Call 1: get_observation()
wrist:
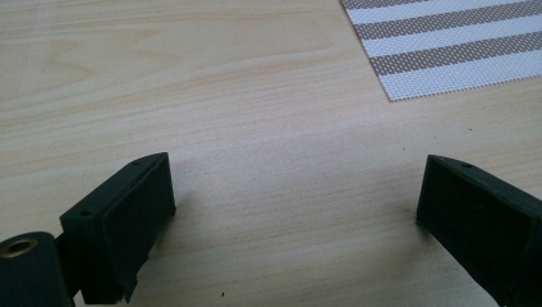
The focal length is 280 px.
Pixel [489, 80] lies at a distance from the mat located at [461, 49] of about 2.1 centimeters.
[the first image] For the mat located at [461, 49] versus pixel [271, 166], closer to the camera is pixel [271, 166].
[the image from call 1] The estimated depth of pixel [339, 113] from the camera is 11.8 centimeters.
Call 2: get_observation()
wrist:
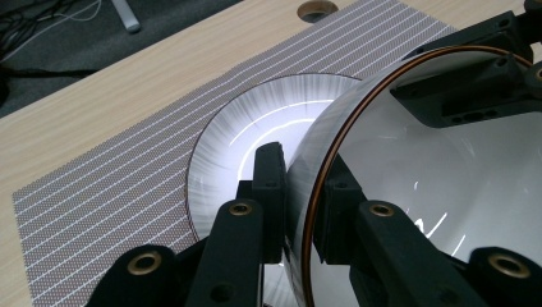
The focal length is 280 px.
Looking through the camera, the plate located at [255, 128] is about 23.8 centimeters away.
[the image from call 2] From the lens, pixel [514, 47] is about 9.0 centimeters away.
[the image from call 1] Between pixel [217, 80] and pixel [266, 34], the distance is 3.7 centimeters.
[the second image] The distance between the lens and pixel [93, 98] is 29.6 centimeters.
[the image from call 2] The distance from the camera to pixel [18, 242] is 21.9 centimeters.
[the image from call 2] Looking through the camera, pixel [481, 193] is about 12.7 centimeters away.
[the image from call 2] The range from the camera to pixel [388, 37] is 29.9 centimeters.
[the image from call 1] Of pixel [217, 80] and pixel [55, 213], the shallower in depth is pixel [55, 213].
